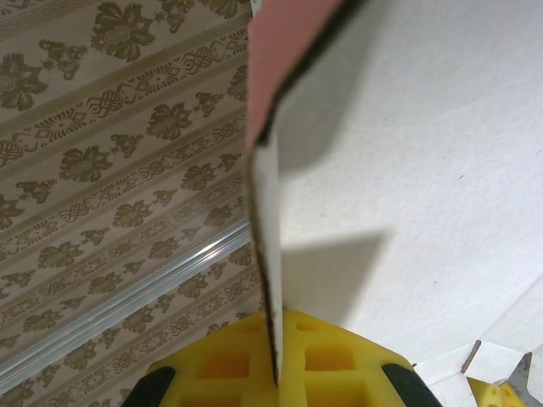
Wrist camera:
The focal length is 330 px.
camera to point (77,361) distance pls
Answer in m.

Around 0.695 m.

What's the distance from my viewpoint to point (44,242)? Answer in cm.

About 52.6 cm from the camera.

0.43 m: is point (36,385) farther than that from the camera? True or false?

true

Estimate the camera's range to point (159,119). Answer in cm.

Approximately 48.6 cm.

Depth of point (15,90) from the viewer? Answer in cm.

Around 36.0 cm.

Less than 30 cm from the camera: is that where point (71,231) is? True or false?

false

